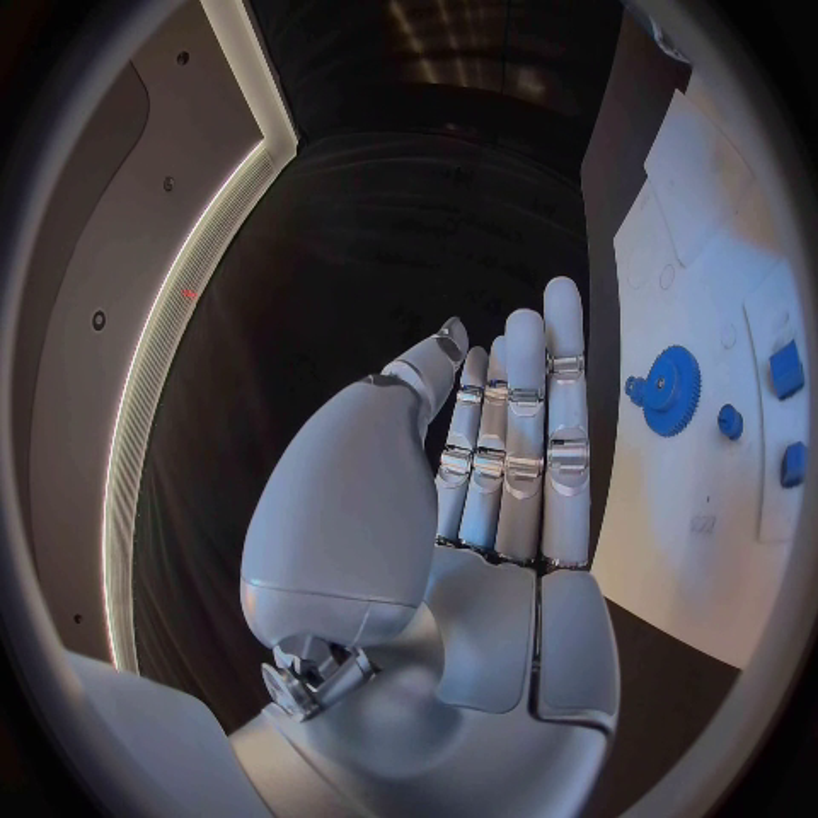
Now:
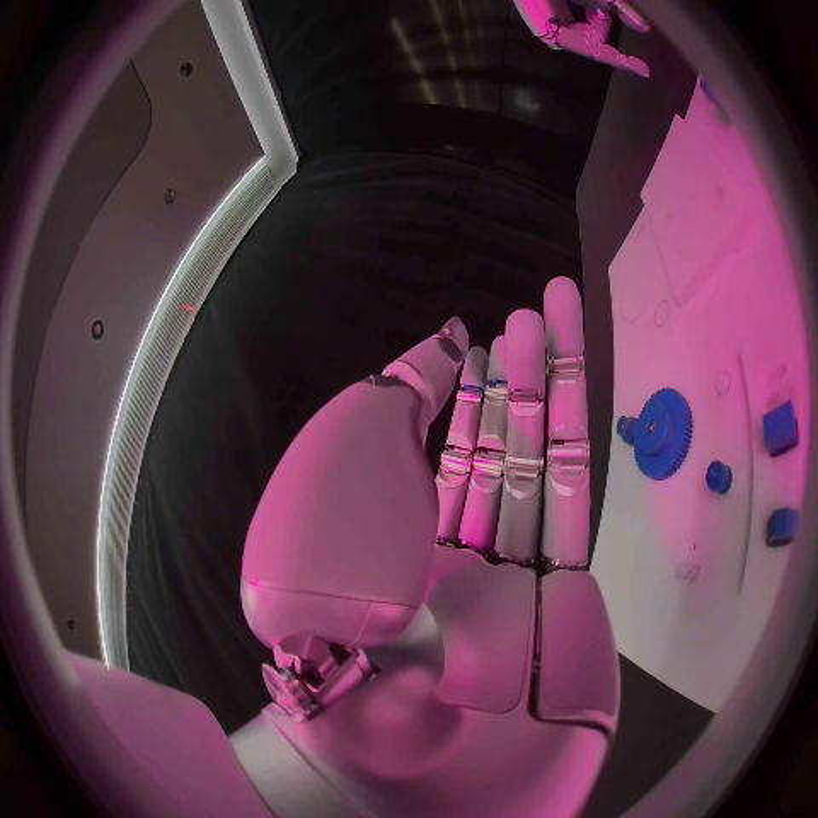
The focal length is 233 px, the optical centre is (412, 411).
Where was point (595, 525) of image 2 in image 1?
[604, 490]
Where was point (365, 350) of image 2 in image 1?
[369, 327]
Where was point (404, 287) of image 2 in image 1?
[408, 264]
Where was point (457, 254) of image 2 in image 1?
[460, 232]
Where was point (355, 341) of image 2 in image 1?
[358, 319]
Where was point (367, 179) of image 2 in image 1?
[368, 160]
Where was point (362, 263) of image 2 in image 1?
[364, 242]
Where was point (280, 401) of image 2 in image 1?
[283, 381]
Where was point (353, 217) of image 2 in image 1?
[355, 197]
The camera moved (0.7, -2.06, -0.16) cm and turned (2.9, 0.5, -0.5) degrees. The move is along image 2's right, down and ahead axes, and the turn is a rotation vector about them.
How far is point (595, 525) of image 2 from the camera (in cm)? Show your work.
In image 1: (604, 490)
Lens distortion: too large to triangulate
Depth by eye: about 20.7 cm
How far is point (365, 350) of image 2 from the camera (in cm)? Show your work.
In image 1: (369, 327)
Lens distortion: too large to triangulate
Depth by eye: about 65.8 cm
